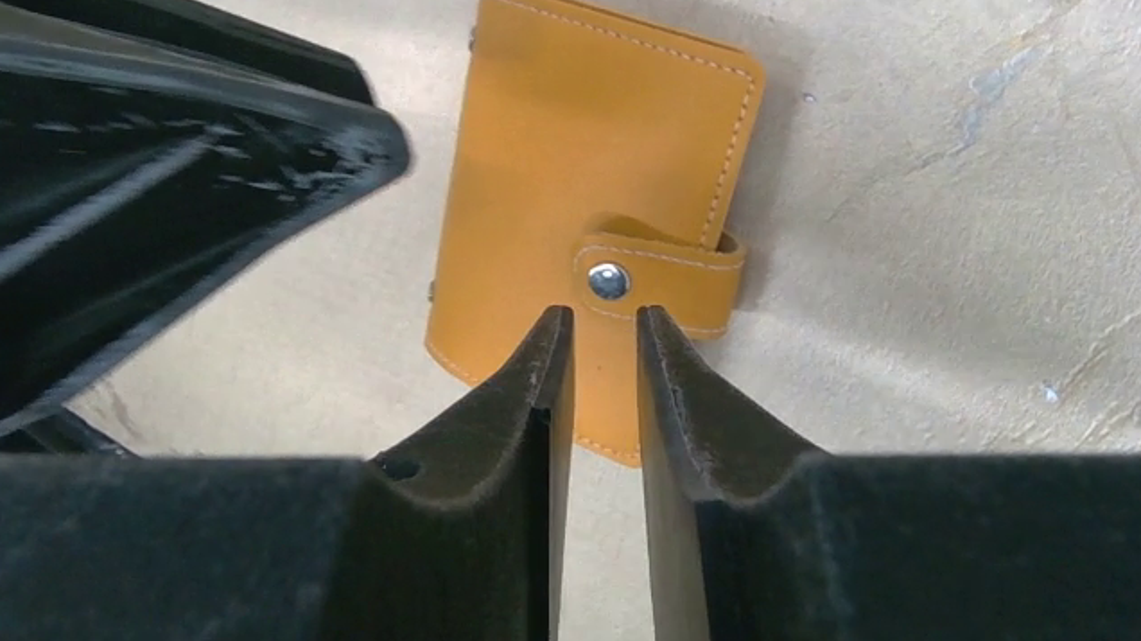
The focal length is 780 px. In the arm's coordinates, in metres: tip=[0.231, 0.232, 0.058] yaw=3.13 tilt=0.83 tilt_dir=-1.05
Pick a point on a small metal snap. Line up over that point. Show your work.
Small metal snap: at (605, 277)
Where the gripper would land: (662, 289)
Error right in the picture ≈ -0.014 m
Error up in the picture ≈ 0.001 m
Picture right, in the arm's axes = (cos(yaw), sin(yaw)) = (cos(3.13), sin(3.13)) = (-1.000, 0.012)
Picture up, in the arm's axes = (-sin(yaw), cos(yaw)) = (-0.012, -1.000)
Move = error right * picture right + error up * picture up = -0.014 * (-1.000, 0.012) + 0.001 * (-0.012, -1.000) = (0.014, -0.001) m
New position = tip + move = (0.231, 0.232) + (0.014, -0.001) = (0.245, 0.231) m
Distance to move = sqrt(0.014^2 + (-0.001)^2) = 0.014 m
Lined up before the move (within 0.02 m)? 0.014 < 0.02, so yes
